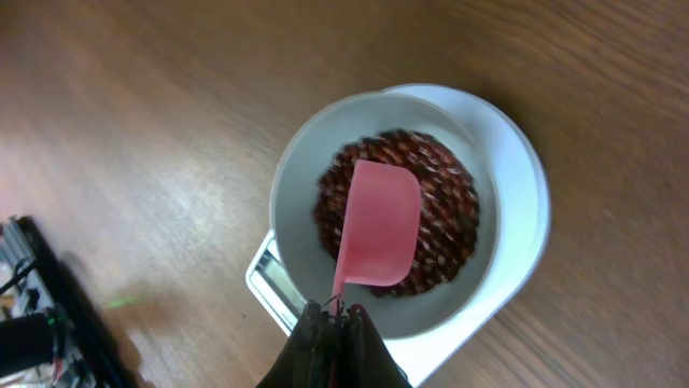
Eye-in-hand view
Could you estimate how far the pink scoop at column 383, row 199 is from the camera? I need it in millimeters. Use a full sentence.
From the lens, the pink scoop at column 383, row 199 is about 124 millimeters away.
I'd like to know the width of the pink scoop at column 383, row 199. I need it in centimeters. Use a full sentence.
Measured across, the pink scoop at column 383, row 199 comes to 2.6 centimeters.
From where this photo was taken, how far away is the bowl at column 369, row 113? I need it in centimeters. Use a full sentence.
The camera sees the bowl at column 369, row 113 at a depth of 18.9 centimeters.
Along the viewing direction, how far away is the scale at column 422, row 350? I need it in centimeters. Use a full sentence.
The z-distance from the camera to the scale at column 422, row 350 is 22.2 centimeters.
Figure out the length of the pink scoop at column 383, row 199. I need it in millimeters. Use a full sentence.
The physical length of the pink scoop at column 383, row 199 comes to roughly 43 millimeters.
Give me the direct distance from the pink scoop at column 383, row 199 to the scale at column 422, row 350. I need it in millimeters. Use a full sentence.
The distance from the pink scoop at column 383, row 199 to the scale at column 422, row 350 is 143 millimeters.
